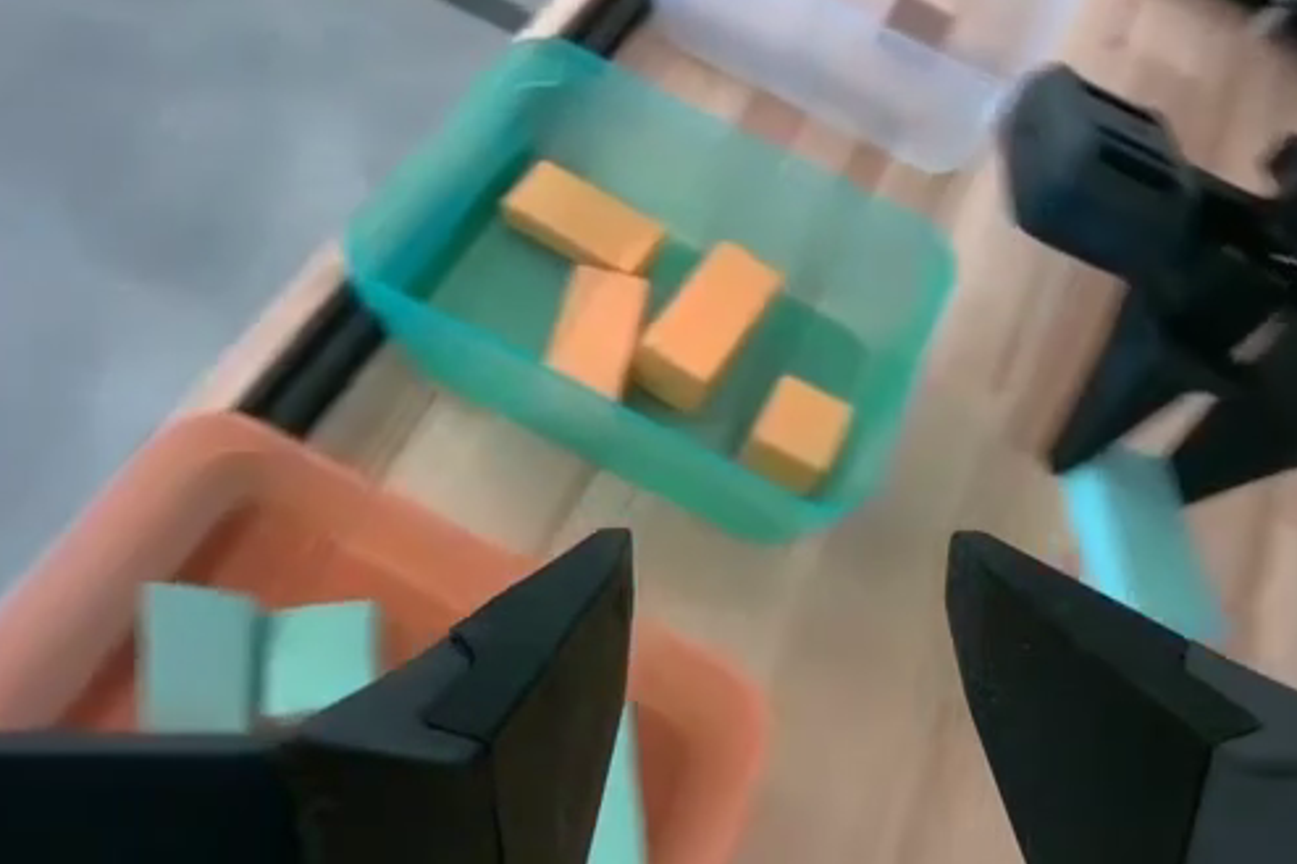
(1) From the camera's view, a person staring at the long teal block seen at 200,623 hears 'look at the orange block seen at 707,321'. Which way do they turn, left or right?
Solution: Right
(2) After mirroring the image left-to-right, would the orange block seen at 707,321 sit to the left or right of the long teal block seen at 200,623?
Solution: Left
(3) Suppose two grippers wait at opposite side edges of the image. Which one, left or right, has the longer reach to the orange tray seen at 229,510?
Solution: Right
